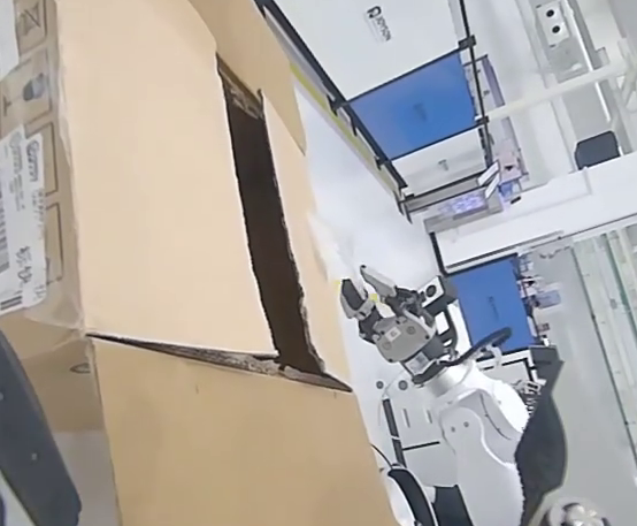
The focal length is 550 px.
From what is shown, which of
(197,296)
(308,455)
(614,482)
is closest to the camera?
(614,482)

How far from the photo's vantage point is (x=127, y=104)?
0.893 feet

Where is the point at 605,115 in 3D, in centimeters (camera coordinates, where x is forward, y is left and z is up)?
(600.3, -291.7, 148.4)

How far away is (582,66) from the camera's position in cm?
594.0

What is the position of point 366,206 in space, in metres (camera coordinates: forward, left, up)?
(4.479, -0.374, 0.431)

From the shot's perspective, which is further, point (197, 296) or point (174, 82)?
point (174, 82)

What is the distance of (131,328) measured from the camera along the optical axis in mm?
217

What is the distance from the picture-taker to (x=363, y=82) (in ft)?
13.534

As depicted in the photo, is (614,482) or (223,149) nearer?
(614,482)

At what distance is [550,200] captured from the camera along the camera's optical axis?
18.802ft

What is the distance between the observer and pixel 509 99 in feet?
19.789

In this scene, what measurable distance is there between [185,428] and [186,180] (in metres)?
0.136

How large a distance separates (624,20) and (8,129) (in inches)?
276.43

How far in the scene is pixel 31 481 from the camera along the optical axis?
0.283 feet

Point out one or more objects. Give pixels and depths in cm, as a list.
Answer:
- box (129, 192): 25.0 cm

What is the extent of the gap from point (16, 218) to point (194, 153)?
0.116m

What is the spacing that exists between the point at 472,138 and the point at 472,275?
184.3 cm

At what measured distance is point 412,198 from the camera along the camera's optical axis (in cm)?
563.0
